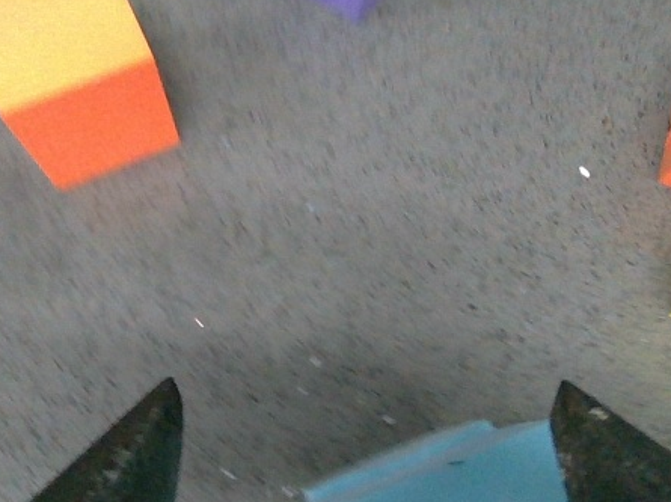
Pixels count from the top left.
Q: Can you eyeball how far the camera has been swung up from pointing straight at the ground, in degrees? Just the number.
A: 26
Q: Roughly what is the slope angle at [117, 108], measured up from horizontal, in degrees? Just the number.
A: 89
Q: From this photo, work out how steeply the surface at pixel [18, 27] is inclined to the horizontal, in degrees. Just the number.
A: 2
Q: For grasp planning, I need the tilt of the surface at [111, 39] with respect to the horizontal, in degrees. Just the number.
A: 4
